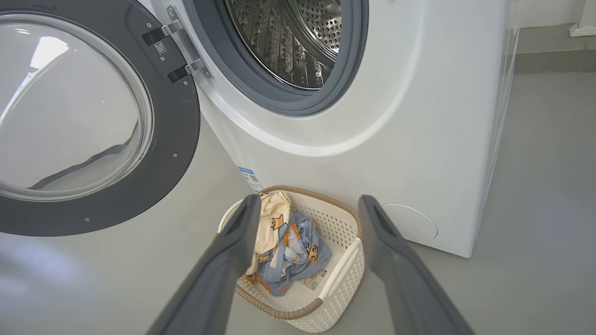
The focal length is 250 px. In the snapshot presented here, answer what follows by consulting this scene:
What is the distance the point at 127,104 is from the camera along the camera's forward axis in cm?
41.0

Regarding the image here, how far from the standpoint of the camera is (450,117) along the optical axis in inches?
9.91

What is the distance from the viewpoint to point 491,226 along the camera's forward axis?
0.43 m

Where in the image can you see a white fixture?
[590, 15]

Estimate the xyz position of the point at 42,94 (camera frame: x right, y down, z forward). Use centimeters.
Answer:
(-38.0, -11.0, 35.3)

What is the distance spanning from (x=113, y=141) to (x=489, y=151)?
0.55 meters

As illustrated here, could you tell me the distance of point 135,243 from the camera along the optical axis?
2.489ft

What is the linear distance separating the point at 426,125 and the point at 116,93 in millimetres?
463

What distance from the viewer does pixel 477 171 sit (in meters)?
0.27

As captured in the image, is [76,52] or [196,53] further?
[196,53]

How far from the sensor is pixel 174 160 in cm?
49.2

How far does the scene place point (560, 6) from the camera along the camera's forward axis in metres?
0.65

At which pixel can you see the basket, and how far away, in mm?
(342,278), 327 mm

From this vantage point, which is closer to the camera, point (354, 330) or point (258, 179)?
point (354, 330)

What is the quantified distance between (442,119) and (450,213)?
15.7 centimetres

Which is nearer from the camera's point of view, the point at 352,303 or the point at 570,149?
the point at 352,303

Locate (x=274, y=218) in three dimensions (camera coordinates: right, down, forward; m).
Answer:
(-0.043, 0.099, 0.476)

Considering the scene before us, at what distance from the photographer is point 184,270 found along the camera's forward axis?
61.0 centimetres

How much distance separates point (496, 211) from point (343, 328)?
35.1 cm
